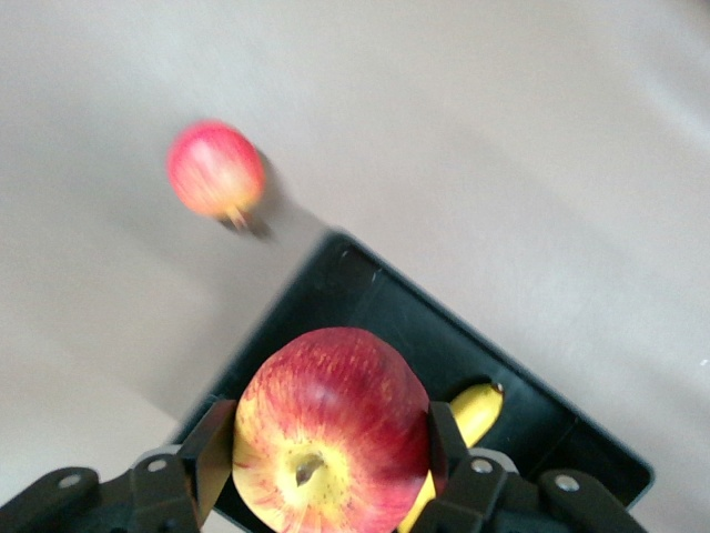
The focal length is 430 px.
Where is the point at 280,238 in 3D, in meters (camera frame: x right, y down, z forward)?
(-0.075, -0.032, 0.413)

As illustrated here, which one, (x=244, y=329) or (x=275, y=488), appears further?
(x=244, y=329)

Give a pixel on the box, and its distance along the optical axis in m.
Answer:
[377, 312], 0.418 m

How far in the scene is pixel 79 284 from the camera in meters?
0.42

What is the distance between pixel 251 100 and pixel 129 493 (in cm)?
36.4

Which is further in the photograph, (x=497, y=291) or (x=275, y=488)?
(x=497, y=291)

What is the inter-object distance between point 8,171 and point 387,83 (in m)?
0.37

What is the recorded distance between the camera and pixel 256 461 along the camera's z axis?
0.14m

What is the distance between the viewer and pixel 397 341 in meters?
0.42

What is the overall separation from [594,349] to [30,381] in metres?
0.57

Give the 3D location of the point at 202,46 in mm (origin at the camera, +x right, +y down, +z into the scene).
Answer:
(-144, -207, 392)

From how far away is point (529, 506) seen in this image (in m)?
0.10

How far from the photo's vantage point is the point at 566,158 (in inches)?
15.68

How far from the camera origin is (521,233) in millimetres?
408

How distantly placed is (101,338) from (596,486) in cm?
45.5

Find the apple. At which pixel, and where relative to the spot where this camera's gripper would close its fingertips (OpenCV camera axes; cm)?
(332, 433), offset (0.2, -1.2, -3.0)

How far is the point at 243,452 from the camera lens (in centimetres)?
14.2

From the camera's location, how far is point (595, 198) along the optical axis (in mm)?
403
